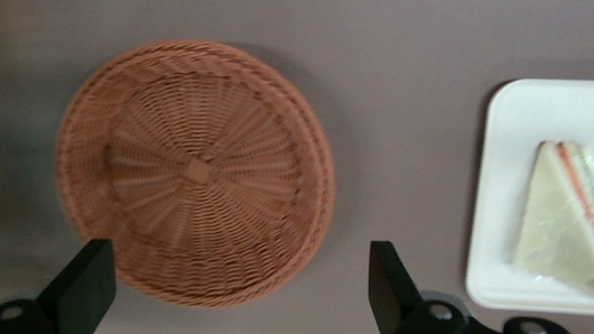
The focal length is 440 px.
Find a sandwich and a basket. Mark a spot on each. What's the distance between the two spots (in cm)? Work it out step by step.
Sandwich: pixel (572, 241), depth ≈ 47.7 cm
Basket: pixel (196, 156), depth ≈ 48.4 cm
Difference in the image plane ≈ 42.6 cm
Depth difference = 48.4 − 47.7 = 0.7 cm
Straight-line distance = √(difference in the image plane² + depth difference²) = √(42.6² + 0.7²) = 42.6 cm
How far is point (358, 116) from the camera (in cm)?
47.0
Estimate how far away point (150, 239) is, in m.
0.509
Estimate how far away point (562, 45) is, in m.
0.434
